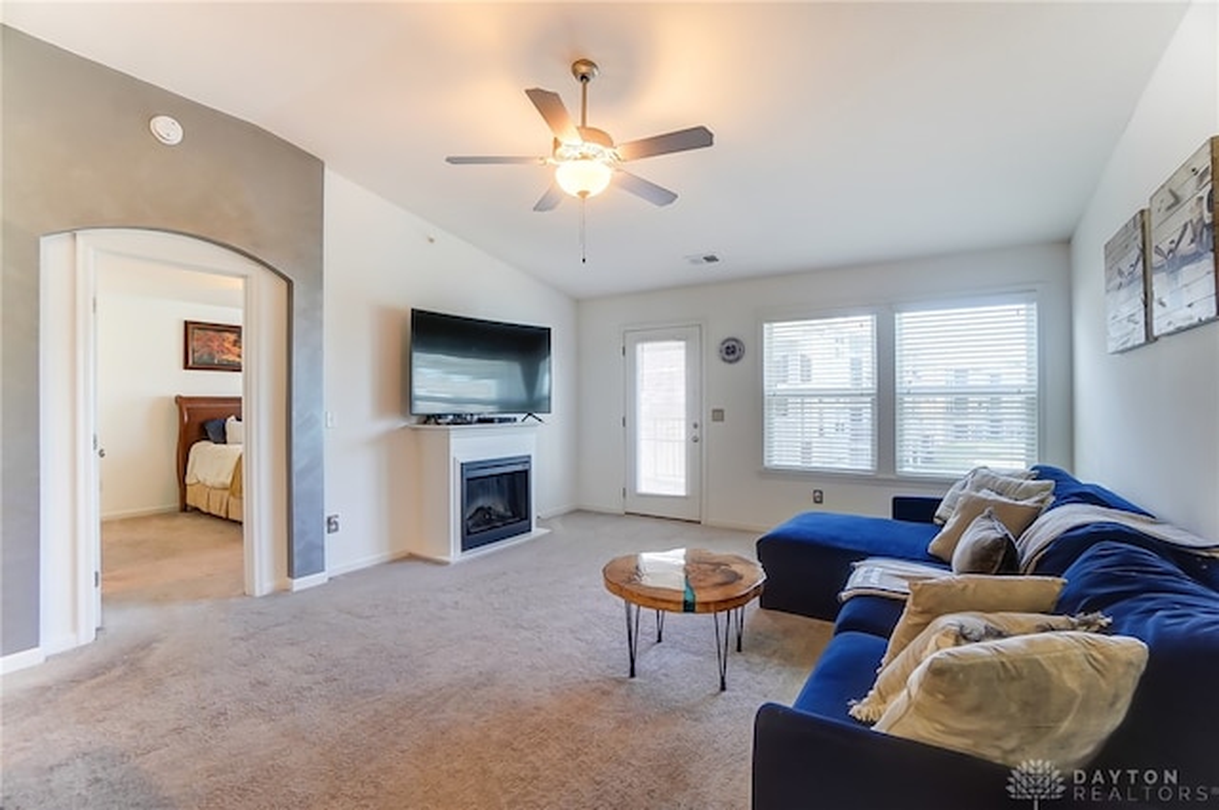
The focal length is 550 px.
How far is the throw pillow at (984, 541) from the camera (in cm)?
214.8
